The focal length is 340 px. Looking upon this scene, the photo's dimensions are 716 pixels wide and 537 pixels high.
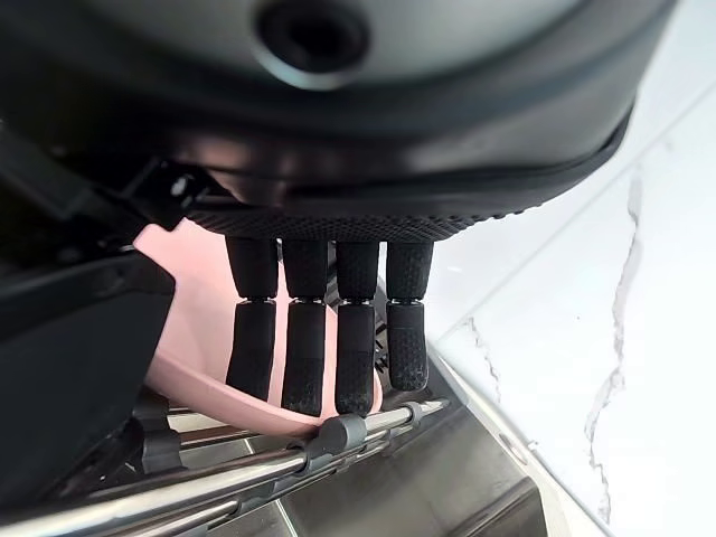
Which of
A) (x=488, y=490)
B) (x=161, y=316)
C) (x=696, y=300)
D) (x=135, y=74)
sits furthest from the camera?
(x=696, y=300)

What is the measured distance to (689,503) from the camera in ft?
1.049

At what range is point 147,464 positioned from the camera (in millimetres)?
84

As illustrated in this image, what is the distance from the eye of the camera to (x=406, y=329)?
133 mm

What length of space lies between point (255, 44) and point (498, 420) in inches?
18.32

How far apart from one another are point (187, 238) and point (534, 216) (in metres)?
0.428

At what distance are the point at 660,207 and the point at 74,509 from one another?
53.1cm

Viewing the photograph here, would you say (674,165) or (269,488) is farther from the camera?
(674,165)

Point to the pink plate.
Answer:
(184,357)

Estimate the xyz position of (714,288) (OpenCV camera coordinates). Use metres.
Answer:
(0.373, 0.007, 0.349)

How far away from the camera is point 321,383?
0.132 m

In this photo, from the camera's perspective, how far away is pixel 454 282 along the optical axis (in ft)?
1.585

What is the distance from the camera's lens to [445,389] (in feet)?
0.956

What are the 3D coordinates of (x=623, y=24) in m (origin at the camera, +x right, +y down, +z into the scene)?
(0.036, -0.034, 0.044)

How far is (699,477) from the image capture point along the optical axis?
32.1cm

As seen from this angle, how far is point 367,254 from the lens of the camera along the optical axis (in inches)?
5.01

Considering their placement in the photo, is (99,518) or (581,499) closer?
(99,518)
